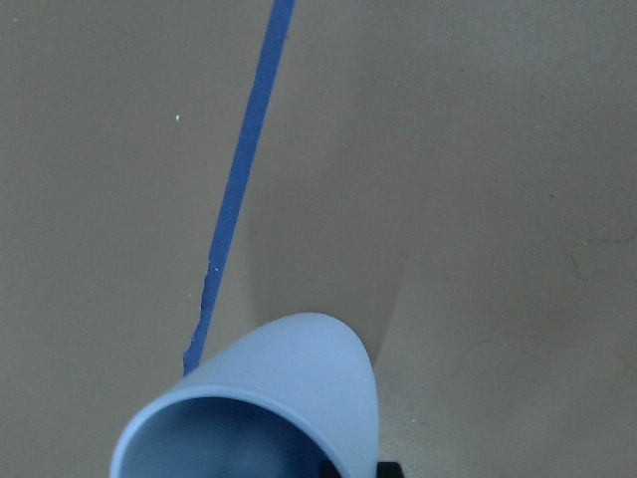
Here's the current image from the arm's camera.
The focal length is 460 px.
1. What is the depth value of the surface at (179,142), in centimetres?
Its depth is about 23.0 cm.
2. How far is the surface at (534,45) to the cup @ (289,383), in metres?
They're about 0.166 m apart.
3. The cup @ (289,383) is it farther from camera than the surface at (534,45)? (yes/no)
No
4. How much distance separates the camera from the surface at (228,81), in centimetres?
Close to 22.0 cm.
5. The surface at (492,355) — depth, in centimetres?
I'd estimate 21.4 cm.
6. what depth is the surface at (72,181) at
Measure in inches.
It's roughly 9.7 in from the lens.
